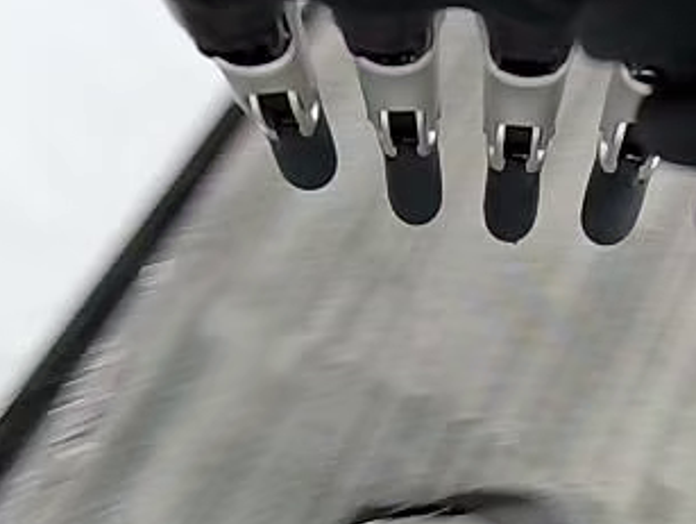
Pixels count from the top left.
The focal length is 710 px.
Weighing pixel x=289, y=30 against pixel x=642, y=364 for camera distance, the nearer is pixel x=289, y=30.
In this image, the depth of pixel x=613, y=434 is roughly 24.2 inches.
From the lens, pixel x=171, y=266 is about 27.1 inches away.
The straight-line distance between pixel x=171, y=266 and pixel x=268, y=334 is 4.2 inches.
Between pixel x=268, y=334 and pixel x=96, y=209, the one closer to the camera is pixel x=96, y=209.
